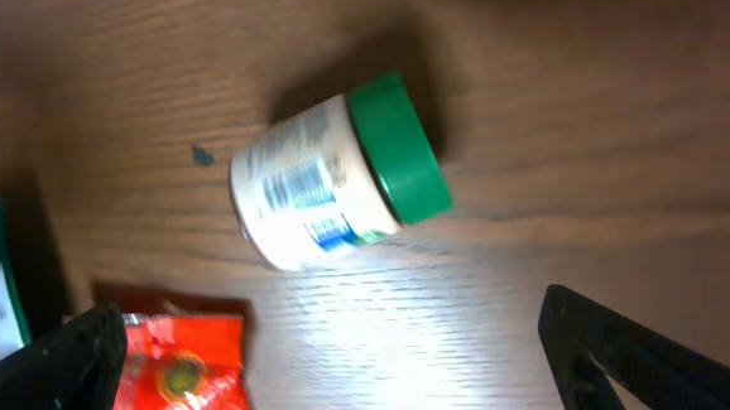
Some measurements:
[INFO] left or right from the gripper to the green lid: right
[INFO] the jar alignment move from the tool axis: right 0.006 m; up 0.006 m
[INFO] remaining stroke from the gripper tips to the green lid: 0.076 m
